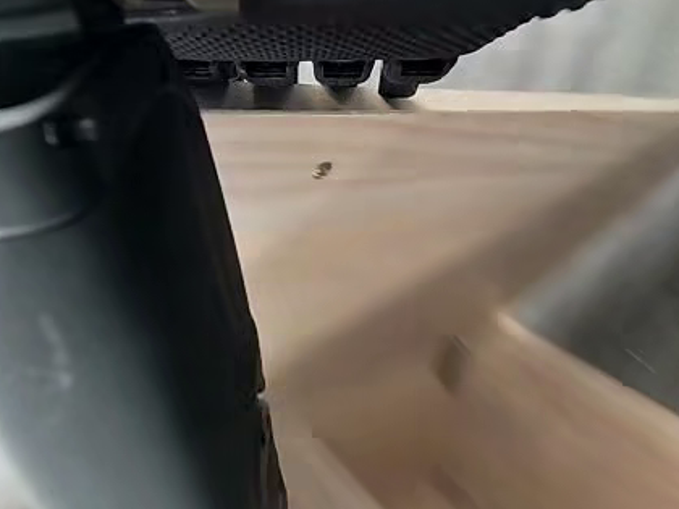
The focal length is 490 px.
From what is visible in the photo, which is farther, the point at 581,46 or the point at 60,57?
the point at 581,46

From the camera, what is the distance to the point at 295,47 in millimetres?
75

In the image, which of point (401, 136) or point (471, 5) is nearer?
point (471, 5)

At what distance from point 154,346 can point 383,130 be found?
0.349 ft

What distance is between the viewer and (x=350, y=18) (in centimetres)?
6.4

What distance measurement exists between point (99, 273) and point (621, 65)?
0.753 m

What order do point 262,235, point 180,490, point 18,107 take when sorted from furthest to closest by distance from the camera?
1. point 262,235
2. point 180,490
3. point 18,107

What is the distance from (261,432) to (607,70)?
0.737 m

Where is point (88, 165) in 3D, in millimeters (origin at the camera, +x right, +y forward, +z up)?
(-25, 48, 9)

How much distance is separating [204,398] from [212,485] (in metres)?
0.014

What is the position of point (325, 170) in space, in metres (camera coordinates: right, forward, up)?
(-0.004, 0.142, 0.025)

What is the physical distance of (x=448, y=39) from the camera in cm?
7.5

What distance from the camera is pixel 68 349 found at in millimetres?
55

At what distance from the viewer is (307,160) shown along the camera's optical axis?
134mm

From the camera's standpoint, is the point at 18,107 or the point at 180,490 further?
the point at 180,490

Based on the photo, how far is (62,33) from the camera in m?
0.047

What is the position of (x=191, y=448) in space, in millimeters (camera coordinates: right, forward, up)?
(-20, 68, -26)

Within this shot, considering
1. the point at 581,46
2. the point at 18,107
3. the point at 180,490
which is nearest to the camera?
the point at 18,107

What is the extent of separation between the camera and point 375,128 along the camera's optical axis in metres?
0.143

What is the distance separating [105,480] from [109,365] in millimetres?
17

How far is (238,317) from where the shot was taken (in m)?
0.073

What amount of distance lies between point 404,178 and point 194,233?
0.133 metres

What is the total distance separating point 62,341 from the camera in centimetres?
5.4
